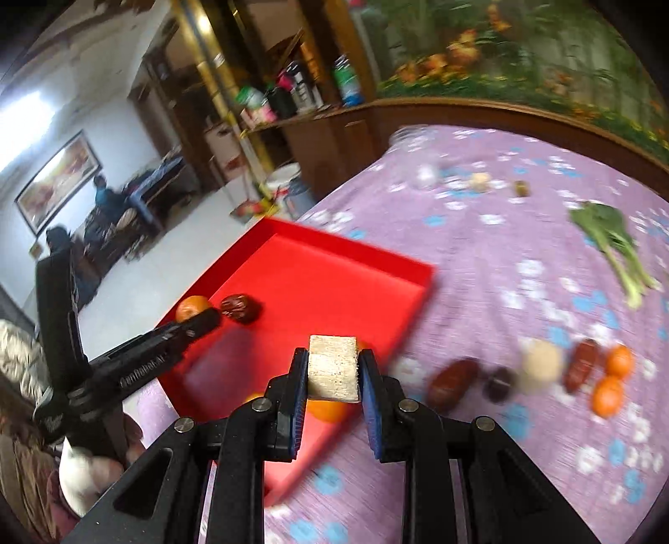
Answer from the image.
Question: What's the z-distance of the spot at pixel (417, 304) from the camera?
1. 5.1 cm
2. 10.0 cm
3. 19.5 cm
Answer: 3.

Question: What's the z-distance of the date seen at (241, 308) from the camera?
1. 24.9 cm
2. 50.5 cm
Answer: 1.

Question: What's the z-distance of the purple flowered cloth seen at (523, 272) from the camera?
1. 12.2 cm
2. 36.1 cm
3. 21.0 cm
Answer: 3.

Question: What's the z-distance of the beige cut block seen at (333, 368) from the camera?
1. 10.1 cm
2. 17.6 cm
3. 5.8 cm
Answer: 1.

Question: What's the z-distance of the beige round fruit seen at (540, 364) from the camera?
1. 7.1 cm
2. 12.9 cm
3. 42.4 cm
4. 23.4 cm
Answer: 2.

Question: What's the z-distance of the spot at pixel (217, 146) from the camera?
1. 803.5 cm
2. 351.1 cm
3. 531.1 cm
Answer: 2.

